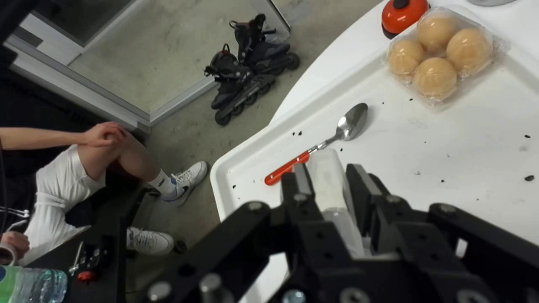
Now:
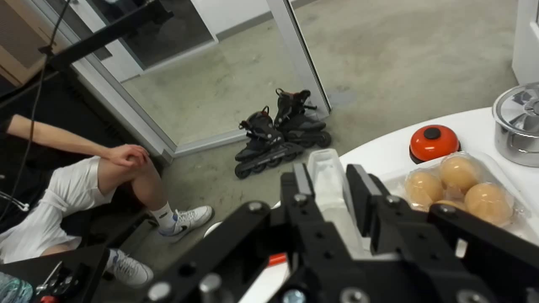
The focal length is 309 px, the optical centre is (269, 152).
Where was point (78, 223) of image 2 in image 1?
[82, 214]
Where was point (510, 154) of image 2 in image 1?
[479, 0]
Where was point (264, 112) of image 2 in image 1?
[224, 50]
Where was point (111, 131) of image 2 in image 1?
[76, 117]
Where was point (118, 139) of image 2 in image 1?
[87, 123]
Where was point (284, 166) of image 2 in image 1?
[261, 100]
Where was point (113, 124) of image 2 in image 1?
[76, 111]
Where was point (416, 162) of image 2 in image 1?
[390, 37]
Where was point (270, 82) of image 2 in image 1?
[221, 18]
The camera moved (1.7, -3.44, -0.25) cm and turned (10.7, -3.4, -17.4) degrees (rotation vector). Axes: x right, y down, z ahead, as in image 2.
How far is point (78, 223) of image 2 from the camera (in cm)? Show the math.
In image 1: (82, 214)
Lens distortion: small
With the camera's turn undone = (82, 214) rotated by (-10.7, 3.4, 17.4) degrees = (81, 215)
Disparity in y = 215 - 223 = -8 px, too small to triangulate
Depth by eye: about 133.2 cm
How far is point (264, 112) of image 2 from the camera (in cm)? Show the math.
In image 1: (224, 50)
Lens distortion: small
With the camera's turn undone = (224, 50) rotated by (-10.7, 3.4, 17.4) degrees = (266, 105)
Disparity in y = 105 - 112 = -7 px, too small to triangulate
Depth by eye: about 186.1 cm
